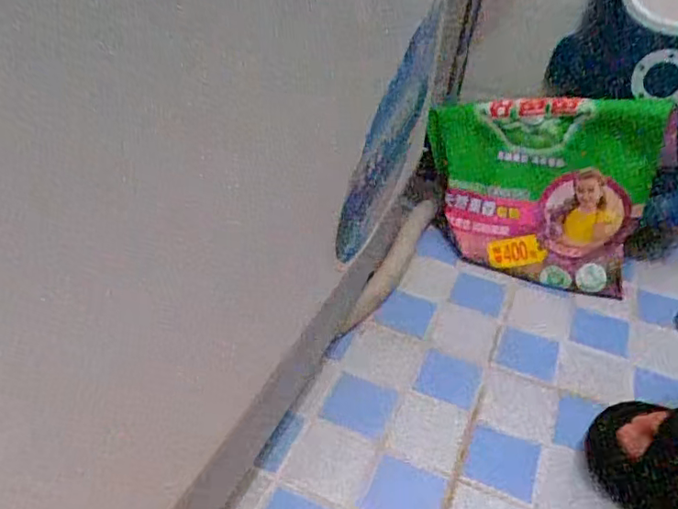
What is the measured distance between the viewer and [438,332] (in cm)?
69.2

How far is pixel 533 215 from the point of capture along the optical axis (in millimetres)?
754

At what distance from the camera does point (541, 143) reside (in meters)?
0.73

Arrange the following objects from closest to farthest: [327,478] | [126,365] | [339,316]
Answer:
[327,478]
[126,365]
[339,316]

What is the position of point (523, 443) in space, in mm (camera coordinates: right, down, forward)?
(188, 192, 572)

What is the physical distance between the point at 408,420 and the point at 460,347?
129 millimetres

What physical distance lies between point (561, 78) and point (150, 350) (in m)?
0.76

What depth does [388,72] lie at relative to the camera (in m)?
0.67

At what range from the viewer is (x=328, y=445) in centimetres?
56.1

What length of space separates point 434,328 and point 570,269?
20.5 centimetres

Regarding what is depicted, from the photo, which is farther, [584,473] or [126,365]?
[126,365]

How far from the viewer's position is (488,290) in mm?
758

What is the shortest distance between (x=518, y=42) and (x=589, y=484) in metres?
0.64

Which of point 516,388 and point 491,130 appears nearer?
point 516,388

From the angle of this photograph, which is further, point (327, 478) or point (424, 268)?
point (424, 268)

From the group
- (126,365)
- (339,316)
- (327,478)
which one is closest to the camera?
(327,478)

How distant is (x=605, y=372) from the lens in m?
0.64

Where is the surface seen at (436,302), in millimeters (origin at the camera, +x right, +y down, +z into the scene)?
(126, 63, 733)

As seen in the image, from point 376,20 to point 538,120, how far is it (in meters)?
0.30

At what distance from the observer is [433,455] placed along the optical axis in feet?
1.83

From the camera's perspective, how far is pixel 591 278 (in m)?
0.74

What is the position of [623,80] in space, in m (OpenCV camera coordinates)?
(0.498, -0.304, 0.982)

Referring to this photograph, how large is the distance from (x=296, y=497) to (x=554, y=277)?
1.470ft
